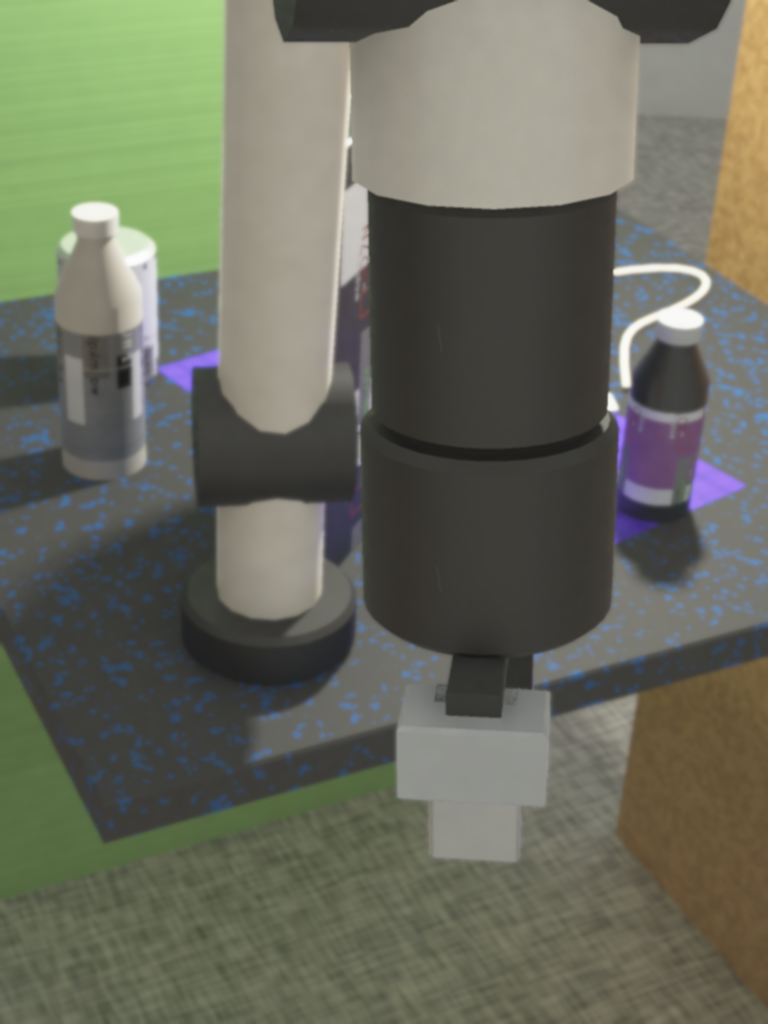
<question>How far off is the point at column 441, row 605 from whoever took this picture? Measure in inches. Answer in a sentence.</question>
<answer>The point at column 441, row 605 sits 15.9 in from the camera.</answer>
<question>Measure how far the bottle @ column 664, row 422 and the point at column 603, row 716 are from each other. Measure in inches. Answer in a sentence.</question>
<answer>Measured point to point, the bottle @ column 664, row 422 and the point at column 603, row 716 are 52.0 in apart.</answer>
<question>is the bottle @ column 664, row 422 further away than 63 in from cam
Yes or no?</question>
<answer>No.</answer>
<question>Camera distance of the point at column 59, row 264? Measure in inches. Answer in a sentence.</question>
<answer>The image puts the point at column 59, row 264 at a depth of 51.4 in.</answer>
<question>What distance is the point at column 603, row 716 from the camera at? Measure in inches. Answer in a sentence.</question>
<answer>The camera's distance to the point at column 603, row 716 comes out to 96.4 in.</answer>
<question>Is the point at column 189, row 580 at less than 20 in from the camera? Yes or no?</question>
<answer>No.</answer>
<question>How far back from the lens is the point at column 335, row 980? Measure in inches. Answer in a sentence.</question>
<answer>The estimated depth of the point at column 335, row 980 from the camera is 78.9 in.</answer>
